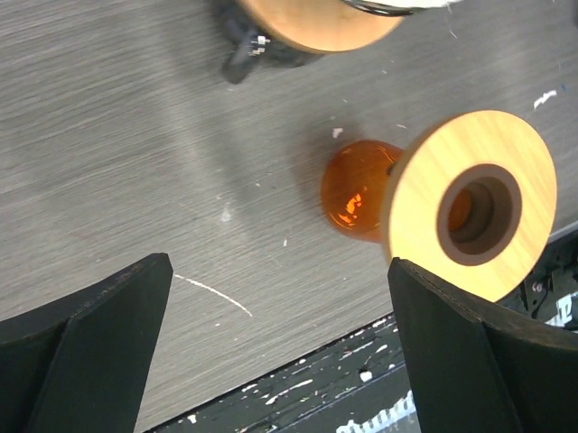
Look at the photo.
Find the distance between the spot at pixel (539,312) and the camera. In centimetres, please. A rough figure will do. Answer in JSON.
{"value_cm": 45}
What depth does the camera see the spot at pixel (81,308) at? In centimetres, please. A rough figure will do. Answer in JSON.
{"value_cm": 9}
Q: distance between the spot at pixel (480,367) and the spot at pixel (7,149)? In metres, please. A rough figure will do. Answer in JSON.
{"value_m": 0.31}
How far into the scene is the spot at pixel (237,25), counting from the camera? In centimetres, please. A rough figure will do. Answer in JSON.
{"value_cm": 27}
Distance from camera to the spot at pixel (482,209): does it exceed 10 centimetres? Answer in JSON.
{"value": true}
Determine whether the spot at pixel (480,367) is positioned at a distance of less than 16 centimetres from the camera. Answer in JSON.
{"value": true}
